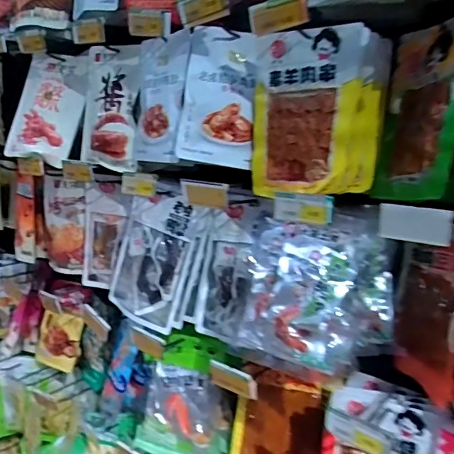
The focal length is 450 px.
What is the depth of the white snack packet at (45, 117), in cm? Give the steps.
Edge pixels: (84, 54), (49, 165)
Actual size ≈ 26.4 cm
Apparent size = √((84 − 49)² + (165 − 54)²) = 116 px
Distance from the camera = focal length × actual size ÷ apparent size = 450 × 26.4 ÷ 116 = 102.4 cm
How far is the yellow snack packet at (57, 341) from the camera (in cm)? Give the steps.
Edge pixels: (65, 312), (54, 368)
Actual size ≈ 15.6 cm
Apparent size = √((65 − 54)² + (368 − 312)²) = 57 px
Distance from the camera = focal length × actual size ÷ apparent size = 450 × 15.6 ÷ 57 = 123.2 cm
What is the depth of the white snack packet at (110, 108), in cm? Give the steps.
Edge pixels: (114, 45), (109, 169)
Actual size ≈ 25.9 cm
Apparent size = √((114 − 109)² + (169 − 45)²) = 124 px
Distance from the camera = focal length × actual size ÷ apparent size = 450 × 25.9 ÷ 124 = 94.0 cm
